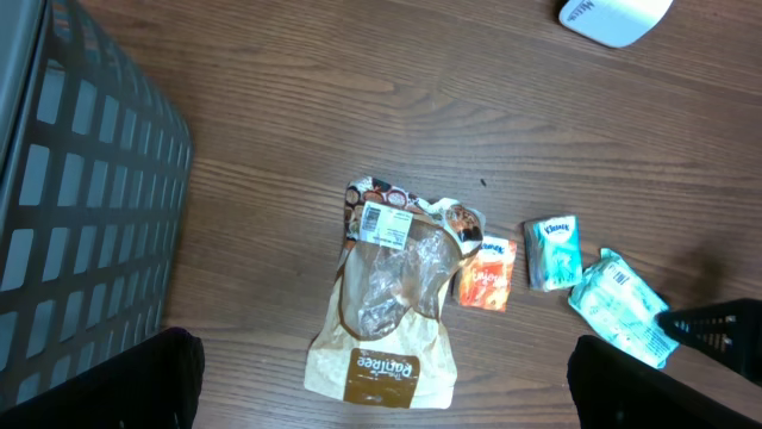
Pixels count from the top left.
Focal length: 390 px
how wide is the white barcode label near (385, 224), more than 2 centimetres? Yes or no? yes
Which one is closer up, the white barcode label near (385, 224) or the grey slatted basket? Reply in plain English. The grey slatted basket sits closer.
